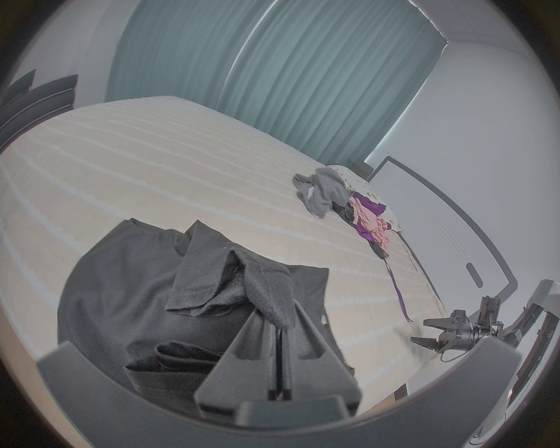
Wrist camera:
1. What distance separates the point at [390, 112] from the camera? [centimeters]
117.5 cm.
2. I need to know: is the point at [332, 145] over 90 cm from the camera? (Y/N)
Y.
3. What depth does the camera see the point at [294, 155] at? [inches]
38.2 in.
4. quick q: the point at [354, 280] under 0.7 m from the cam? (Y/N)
Y.
